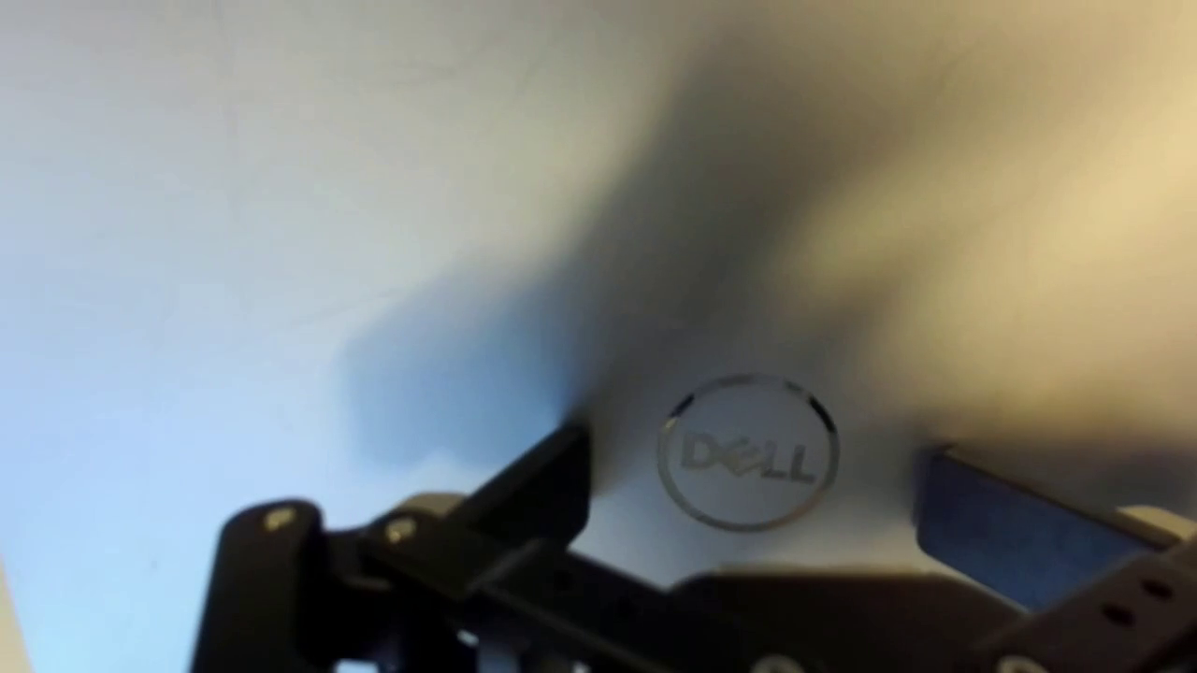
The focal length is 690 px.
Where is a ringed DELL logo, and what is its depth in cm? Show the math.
Pixel: (750, 440)
Endpoints: (657, 452), (838, 452)
Size in the image = 838 − 657 = 181 px
Actual size ≈ 3.9 cm
Depth = focal length × actual size / size in the image = 690 × 3.9 / 181 = 14.9 cm
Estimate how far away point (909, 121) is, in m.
0.131
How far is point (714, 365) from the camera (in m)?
0.146
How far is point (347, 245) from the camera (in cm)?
14.3
